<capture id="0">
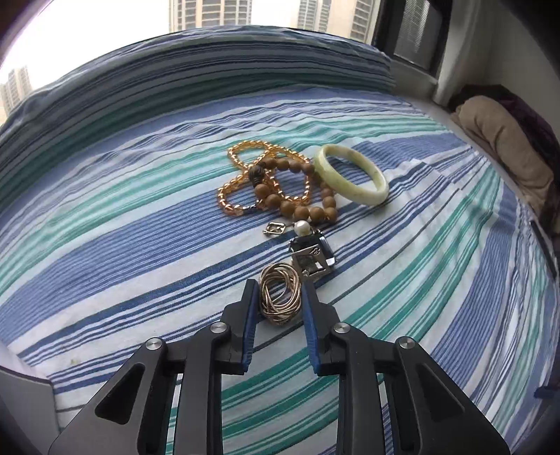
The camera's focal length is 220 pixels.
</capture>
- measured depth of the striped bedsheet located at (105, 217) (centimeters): 14.7
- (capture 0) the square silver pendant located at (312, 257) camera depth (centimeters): 13.7
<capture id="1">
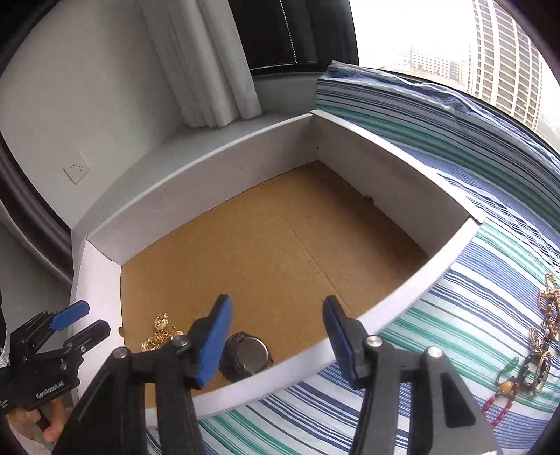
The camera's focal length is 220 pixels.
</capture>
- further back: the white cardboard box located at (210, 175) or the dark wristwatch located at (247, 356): white cardboard box
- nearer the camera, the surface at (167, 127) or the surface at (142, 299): surface at (142, 299)
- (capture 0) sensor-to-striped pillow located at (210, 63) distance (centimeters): 26.2
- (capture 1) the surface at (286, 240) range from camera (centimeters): 29.4
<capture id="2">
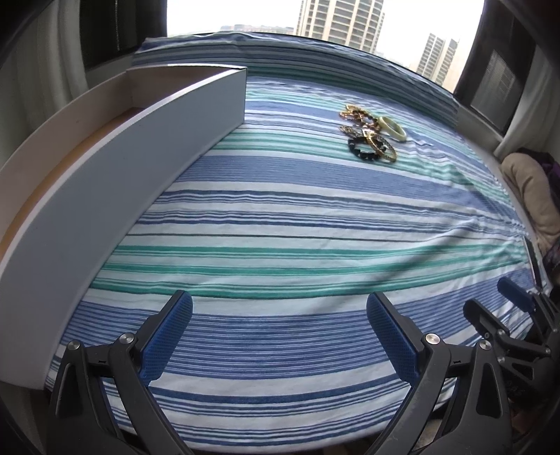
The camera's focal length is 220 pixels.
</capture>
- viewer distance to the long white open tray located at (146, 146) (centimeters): 16.8
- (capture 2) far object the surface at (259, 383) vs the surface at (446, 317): surface at (446, 317)
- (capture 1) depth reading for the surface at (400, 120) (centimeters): 36.4
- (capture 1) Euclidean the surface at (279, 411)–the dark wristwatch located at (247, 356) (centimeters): 7.1
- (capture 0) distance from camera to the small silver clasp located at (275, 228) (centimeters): 15.6
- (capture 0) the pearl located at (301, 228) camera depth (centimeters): 14.9
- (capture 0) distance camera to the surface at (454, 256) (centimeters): 15.6
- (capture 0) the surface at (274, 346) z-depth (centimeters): 10.9
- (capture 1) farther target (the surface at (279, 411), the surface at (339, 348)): surface at (279, 411)
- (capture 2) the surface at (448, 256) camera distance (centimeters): 22.4
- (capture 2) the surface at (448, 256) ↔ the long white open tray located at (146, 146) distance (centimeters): 38.0
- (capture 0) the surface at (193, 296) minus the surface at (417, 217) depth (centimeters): -5.7
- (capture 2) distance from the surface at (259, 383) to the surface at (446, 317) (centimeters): 20.9
